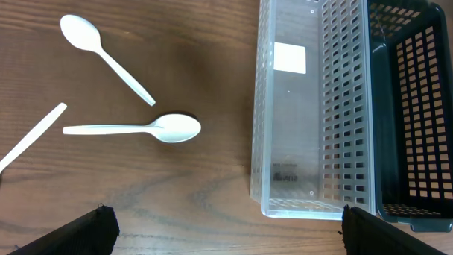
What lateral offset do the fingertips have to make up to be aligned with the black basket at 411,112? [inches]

10.9 inches right

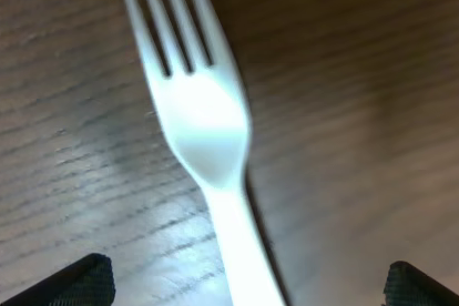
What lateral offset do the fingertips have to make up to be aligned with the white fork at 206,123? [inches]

0.5 inches left

